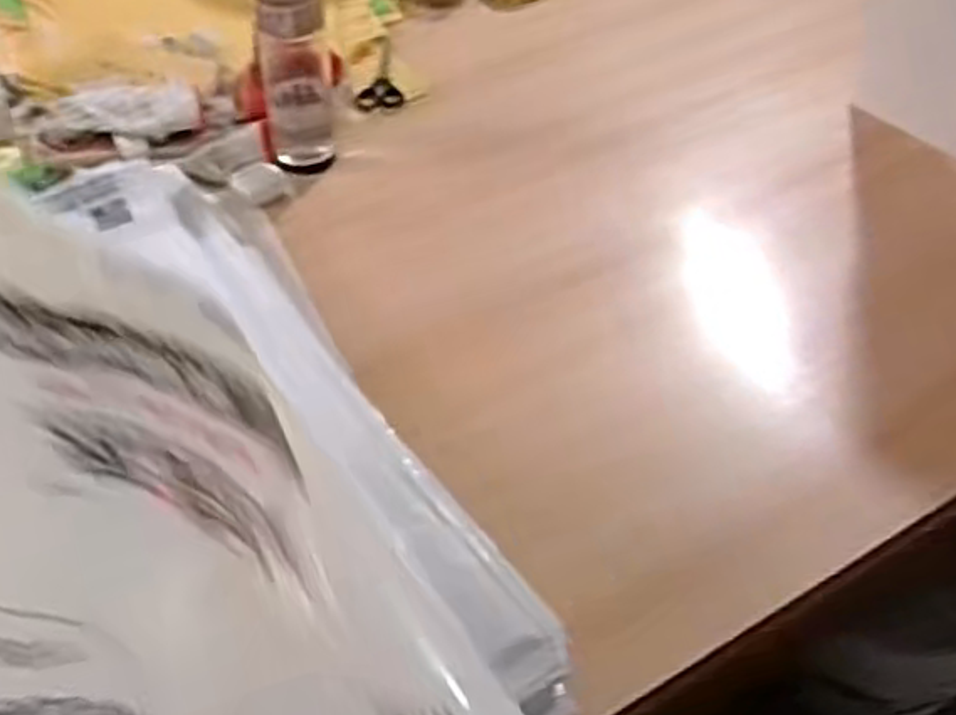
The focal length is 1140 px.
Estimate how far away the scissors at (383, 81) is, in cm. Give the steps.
Edges: (383, 40), (383, 111)
True size across the line of sight ≈ 7.8 cm
Size in the image = 111 − 40 = 71 px
Depth = focal length × true size / size in the image = 1140 × 7.8 / 71 = 125.2 cm
